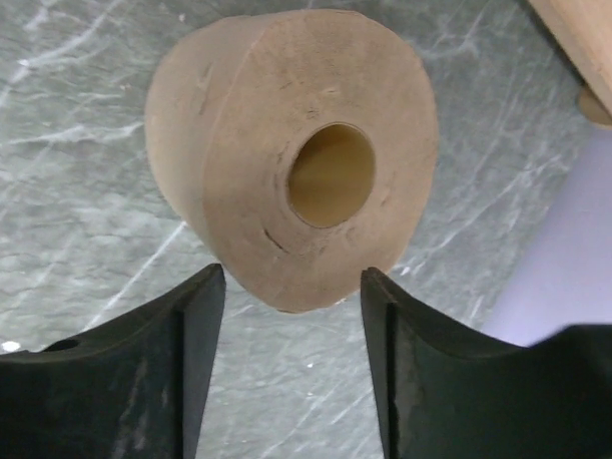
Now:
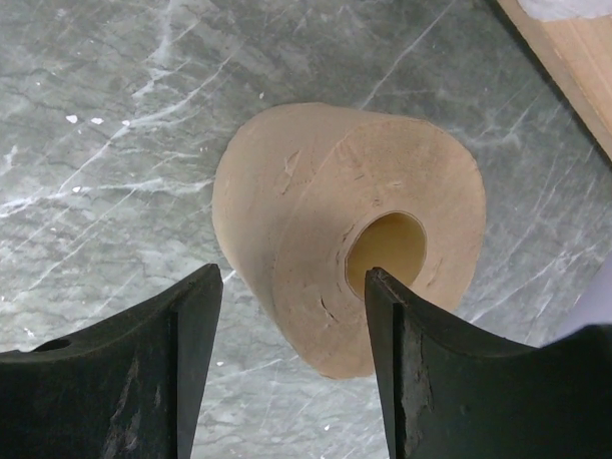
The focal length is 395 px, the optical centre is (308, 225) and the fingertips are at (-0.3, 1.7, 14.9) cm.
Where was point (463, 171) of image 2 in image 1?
[407, 71]
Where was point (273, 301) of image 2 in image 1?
[211, 236]
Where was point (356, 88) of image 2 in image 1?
[289, 0]
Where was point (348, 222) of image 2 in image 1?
[281, 140]
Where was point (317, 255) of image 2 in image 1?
[251, 181]
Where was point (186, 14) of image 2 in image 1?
out of view
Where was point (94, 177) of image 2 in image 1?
[0, 131]
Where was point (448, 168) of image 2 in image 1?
[389, 68]
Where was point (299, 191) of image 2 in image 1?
[217, 108]
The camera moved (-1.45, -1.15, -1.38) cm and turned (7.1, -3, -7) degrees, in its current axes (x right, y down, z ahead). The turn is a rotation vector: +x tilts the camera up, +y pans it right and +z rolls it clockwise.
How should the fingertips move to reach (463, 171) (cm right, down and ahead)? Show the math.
Same point in image 1: (407, 71)
Lens distortion: small
With the camera's turn undone = (407, 71) rotated by (-7.1, 3, 7) degrees = (440, 137)
Disparity in y = 137 - 171 = -34 px
Pixels from centre = 137 - 225 = -88 px
Depth = (focal length × move down - pixels from centre × move ahead) / disparity = (395 × (-1.15) - (-88) × (-1.38)) / (-34) = (-454.25 - 121.44) / (-34) = -575.69 / (-34) = 16.9 cm
Right of the camera = (x - centre x) × depth / focal length = (463 - 308) × 16.9 / 395 = 6.6 cm
Down from the camera = (y - centre y) × depth / focal length = (171 - 225) × 16.9 / 395 = -2.3 cm
From the fingertips = (right, down, depth) - fingertips = (6.6, -2.3, 16.9) - (-0.3, 1.7, 14.9) = (6.9, -4.0, 2.0) cm
Between the fingers? no
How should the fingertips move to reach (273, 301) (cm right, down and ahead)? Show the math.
Same point in image 1: (211, 236)
Lens distortion: small
With the camera's turn undone = (211, 236) rotated by (-7.1, 3, 7) degrees = (228, 274)
Disparity in x = 228 - 273 = -45 px
Pixels from centre = 228 - 308 = -80 px
Depth = (focal length × move right - pixels from centre × move ahead) / disparity = (395 × (-1.45) - (-80) × (-1.38)) / (-45) = (-572.75 - 110.4) / (-45) = -683.15 / (-45) = 15.2 cm
Right of the camera = (x - centre x) × depth / focal length = (273 - 308) × 15.2 / 395 = -1.3 cm
Down from the camera = (y - centre y) × depth / focal length = (301 - 225) × 15.2 / 395 = 2.9 cm
From the fingertips = (right, down, depth) - fingertips = (-1.3, 2.9, 15.2) - (-0.3, 1.7, 14.9) = (-1.0, 1.2, 0.3) cm
Between the fingers? yes
